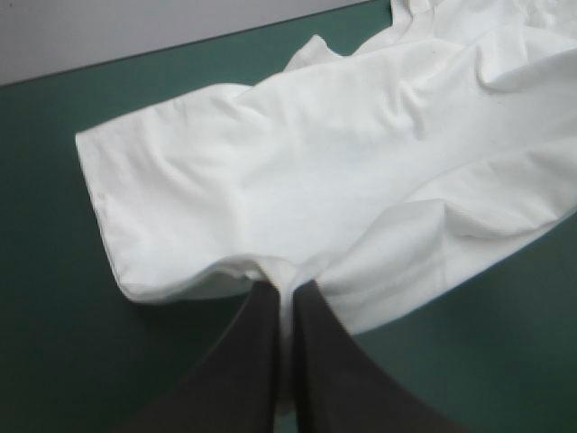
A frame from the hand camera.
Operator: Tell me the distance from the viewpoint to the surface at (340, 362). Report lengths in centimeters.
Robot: Depth: 7.8 cm.
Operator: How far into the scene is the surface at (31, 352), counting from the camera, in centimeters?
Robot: 29.4 cm from the camera.
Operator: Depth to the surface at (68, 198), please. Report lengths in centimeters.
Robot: 34.1 cm from the camera.
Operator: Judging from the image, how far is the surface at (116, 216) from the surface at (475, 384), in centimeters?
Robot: Just about 29.7 cm.
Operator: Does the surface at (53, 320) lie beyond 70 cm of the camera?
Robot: Nope
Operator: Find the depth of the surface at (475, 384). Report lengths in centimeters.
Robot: Roughly 33.9 cm from the viewpoint.
